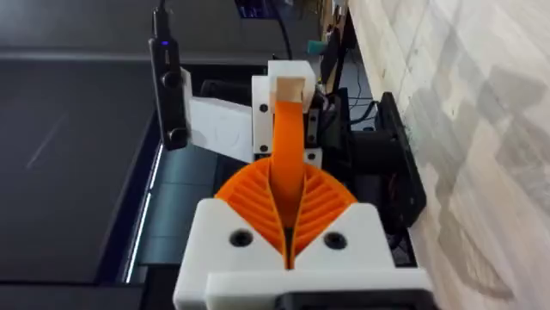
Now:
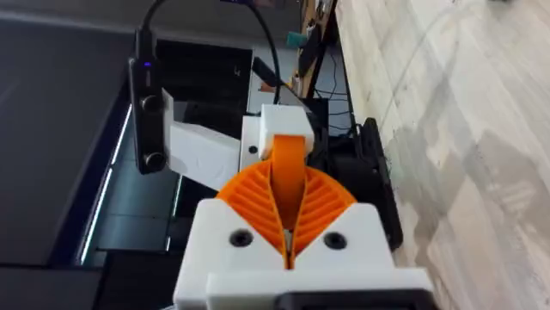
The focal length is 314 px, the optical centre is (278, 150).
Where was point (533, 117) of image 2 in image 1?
[536, 34]
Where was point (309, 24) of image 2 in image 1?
[328, 30]
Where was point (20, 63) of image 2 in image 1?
[67, 97]
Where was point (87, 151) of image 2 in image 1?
[127, 174]
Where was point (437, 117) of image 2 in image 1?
[448, 69]
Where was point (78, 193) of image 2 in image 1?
[120, 213]
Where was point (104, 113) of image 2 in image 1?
[141, 137]
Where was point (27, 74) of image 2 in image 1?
[73, 107]
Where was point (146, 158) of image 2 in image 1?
[169, 133]
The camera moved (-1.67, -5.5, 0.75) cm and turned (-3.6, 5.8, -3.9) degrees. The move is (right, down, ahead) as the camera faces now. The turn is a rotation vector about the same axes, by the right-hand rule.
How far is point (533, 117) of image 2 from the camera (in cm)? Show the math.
In image 1: (536, 34)
Lens distortion: small
Without the rotation = (536, 34) rotated by (3.6, -5.8, 3.9) degrees = (499, 37)
Disparity in y = 37 - 117 = -80 px
Pixels from centre = 37 - 150 = -113 px
Depth = (focal length * move down - pixels from centre * move ahead) / disparity = (314 * (-5.5) - (-113) * 0.75) / (-80) = (-1727 - (-84.75)) / (-80) = -1642.25 / (-80) = 20.5 cm
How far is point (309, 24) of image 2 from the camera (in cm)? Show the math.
In image 1: (328, 30)
Lens distortion: small
Without the rotation = (328, 30) rotated by (3.6, -5.8, 3.9) degrees = (306, 11)
Disparity in y = 11 - 24 = -13 px
Pixels from centre = 11 - 150 = -139 px
Depth = (focal length * move down - pixels from centre * move ahead) / disparity = (314 * (-5.5) - (-139) * 0.75) / (-13) = (-1727 - (-104.25)) / (-13) = -1622.75 / (-13) = 124.8 cm
